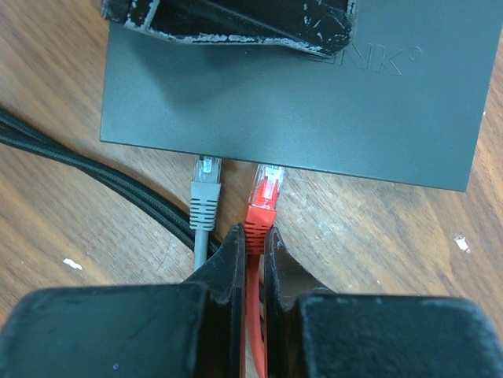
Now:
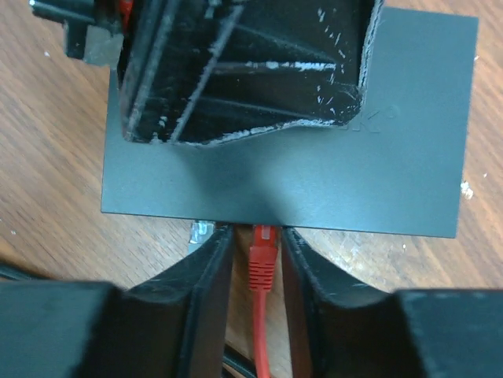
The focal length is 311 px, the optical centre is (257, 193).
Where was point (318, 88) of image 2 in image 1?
moved
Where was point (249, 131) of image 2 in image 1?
moved
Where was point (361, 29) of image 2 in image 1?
moved
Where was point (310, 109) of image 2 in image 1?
moved
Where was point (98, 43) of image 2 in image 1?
out of view
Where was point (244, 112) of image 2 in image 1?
moved
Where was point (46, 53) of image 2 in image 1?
out of view
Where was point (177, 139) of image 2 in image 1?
moved
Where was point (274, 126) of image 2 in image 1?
moved
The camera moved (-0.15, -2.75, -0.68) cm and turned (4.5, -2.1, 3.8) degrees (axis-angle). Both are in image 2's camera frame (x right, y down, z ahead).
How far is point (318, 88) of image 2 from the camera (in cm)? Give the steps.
In image 1: it moved, so can't triangulate
Depth by eye ≈ 9.2 cm
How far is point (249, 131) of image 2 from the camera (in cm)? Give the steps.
In image 1: it moved, so can't triangulate
Depth by eye ≈ 9.0 cm
